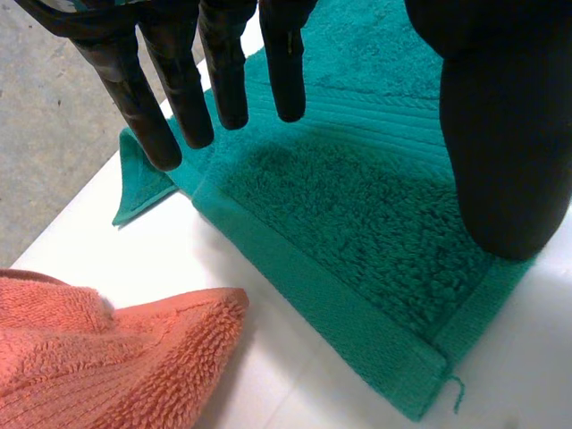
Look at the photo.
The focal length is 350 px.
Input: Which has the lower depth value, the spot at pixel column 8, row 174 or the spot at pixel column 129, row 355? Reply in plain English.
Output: The spot at pixel column 129, row 355 is the nearer one.
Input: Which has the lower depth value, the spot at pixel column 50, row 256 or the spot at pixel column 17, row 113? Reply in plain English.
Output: The spot at pixel column 50, row 256 is the nearer one.
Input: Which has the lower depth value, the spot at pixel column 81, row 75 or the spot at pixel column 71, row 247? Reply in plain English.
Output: The spot at pixel column 71, row 247 is the nearer one.
